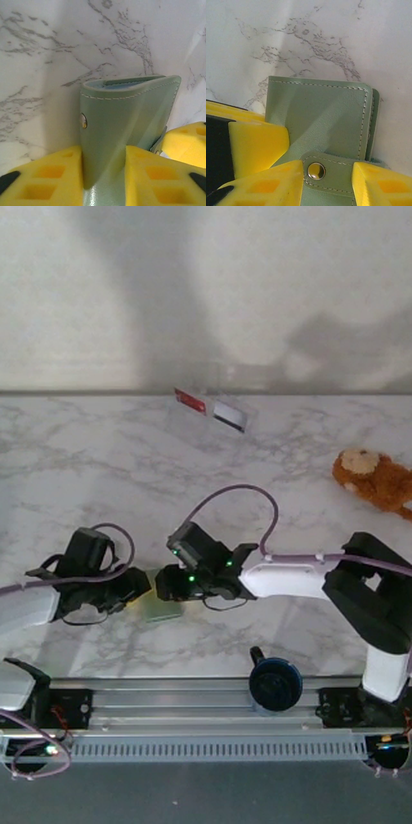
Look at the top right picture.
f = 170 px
Q: gripper aperture needed for the metal snap at x=316, y=171? Measure in cm. A rough figure will do. Return JSON.
A: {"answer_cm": 1}
Q: Depth to the card holder at x=320, y=113, please. Measure in cm. A rough figure will do. Return JSON.
A: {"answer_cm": 10}
Q: Can you measure the card holder at x=320, y=113 to the metal snap at x=316, y=171? Measure in cm. A rough figure will do. Return JSON.
A: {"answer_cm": 3}
